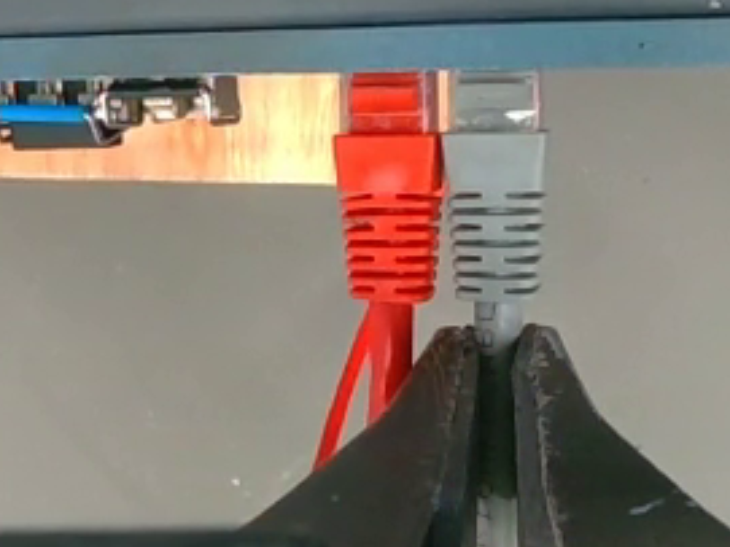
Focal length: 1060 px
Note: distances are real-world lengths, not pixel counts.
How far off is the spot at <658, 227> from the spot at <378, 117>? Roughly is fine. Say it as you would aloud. two hundred eighty-five millimetres
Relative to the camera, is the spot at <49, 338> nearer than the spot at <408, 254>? no
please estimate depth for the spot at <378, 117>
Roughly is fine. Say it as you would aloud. one hundred thirty-four millimetres
